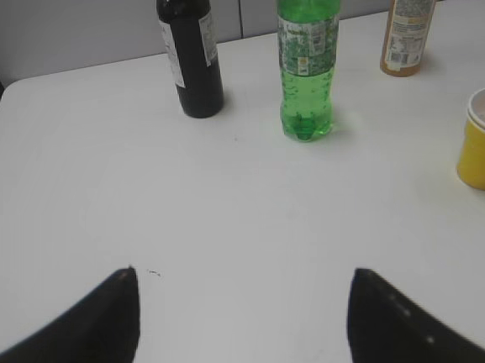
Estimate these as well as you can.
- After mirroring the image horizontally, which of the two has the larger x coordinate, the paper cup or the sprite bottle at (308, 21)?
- the sprite bottle
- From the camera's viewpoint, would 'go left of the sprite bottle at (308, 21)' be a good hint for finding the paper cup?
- no
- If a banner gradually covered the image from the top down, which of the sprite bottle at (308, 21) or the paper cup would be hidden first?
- the sprite bottle
